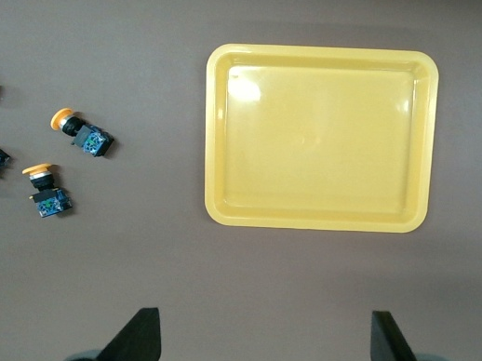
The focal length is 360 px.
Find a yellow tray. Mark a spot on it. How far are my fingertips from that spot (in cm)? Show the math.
Where the fingertips would meet: at (268, 318), depth ≈ 16.4 cm
Yellow tray: at (320, 132), depth ≈ 55.6 cm
Ahead = object depth - fingertip depth = 55.6 - 16.4 = 39.2 cm
Right of the fingertips ≈ 5.4 cm
Down from the fingertips ≈ -14.4 cm
Total distance = √(ahead² + right² + down²) = √(39.2² + 5.4² + (-14.4)²) = 42.1 cm
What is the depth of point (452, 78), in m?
0.543
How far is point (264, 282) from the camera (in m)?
0.584
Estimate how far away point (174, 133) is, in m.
0.558
